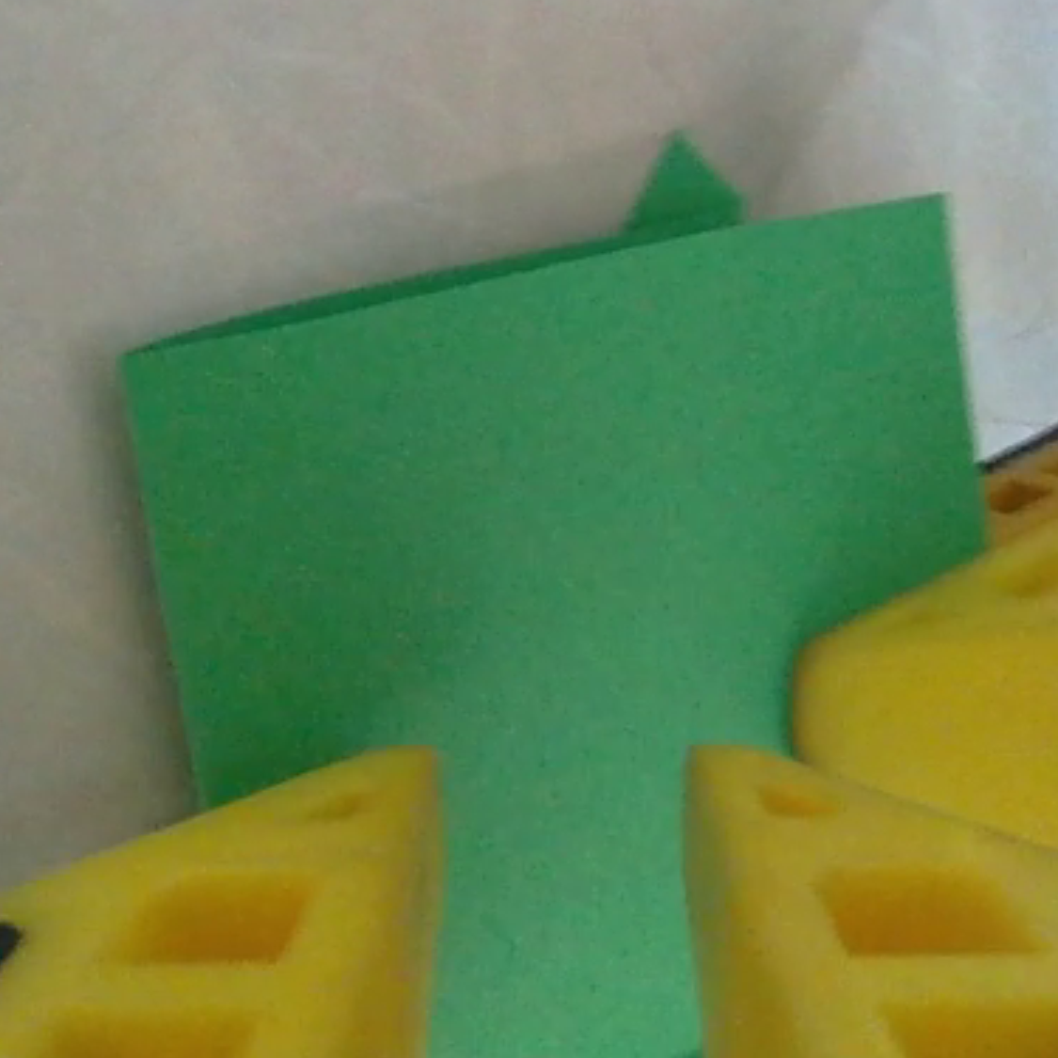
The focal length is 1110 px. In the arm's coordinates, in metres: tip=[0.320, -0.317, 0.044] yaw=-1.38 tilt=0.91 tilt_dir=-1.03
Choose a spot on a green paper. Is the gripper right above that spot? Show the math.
Green paper: pixel (526, 517)
Where the gripper would land: (465, 764)
Gap right in the image ≈ 0.008 m
Gap up in the image ≈ 0.021 m
Image right, in the arm's axes = (cos(yaw), sin(yaw)) = (cos(-1.38), sin(-1.38)) = (0.190, -0.982)
Image up, in the arm's axes = (-sin(yaw), cos(yaw)) = (0.982, 0.190)
Move = gap right × image right + gap up × image up = 0.008 × (0.190, -0.982) + 0.021 × (0.982, 0.190) = (0.022, -0.004) m
Goal = tip + move = (0.320, -0.317) + (0.022, -0.004) = (0.342, -0.321) m
Distance to move = √(0.022² + (-0.004)²) = 0.022 m
Lined up (within 0.02 m)? 0.022 ≥ 0.02, so no
